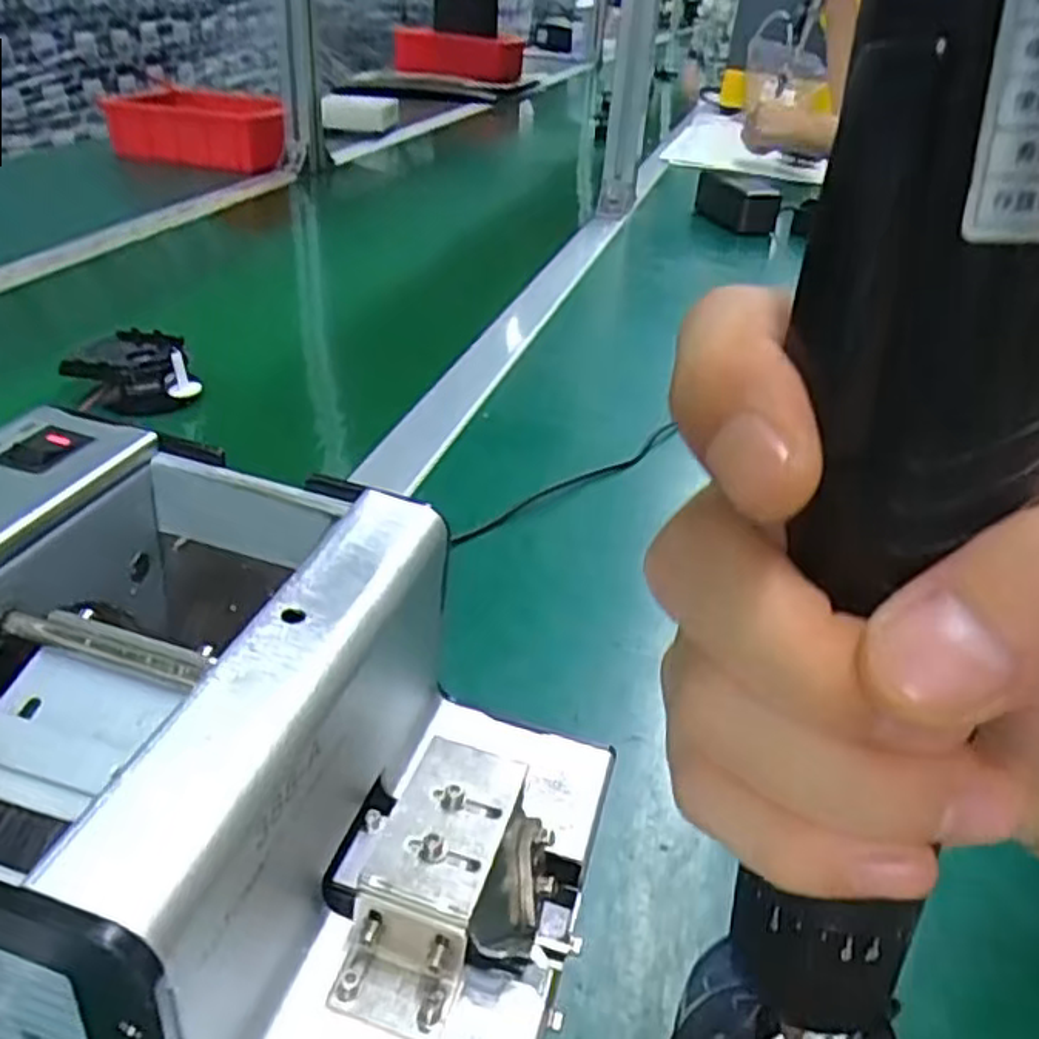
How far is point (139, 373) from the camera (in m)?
0.556
